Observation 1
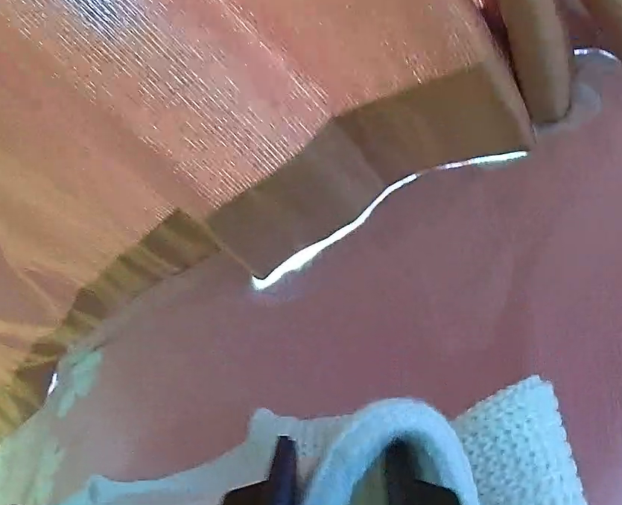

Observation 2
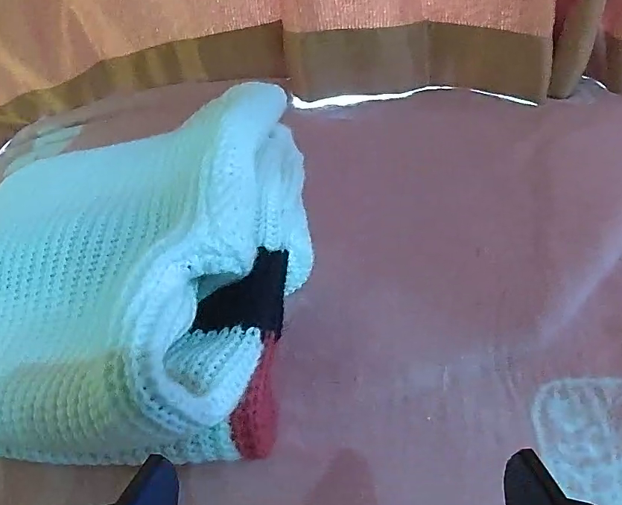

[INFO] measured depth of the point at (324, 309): 0.204 m
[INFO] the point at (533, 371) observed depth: 0.165 m
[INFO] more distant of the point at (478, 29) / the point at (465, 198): the point at (478, 29)
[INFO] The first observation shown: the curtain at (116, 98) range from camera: 0.289 m
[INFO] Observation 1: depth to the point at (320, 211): 0.356 m
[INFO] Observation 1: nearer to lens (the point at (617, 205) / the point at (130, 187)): the point at (617, 205)
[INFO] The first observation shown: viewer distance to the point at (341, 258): 0.339 m
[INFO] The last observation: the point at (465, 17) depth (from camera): 0.376 m
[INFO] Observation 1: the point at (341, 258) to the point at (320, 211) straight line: 0.043 m
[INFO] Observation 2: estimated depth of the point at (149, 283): 0.134 m
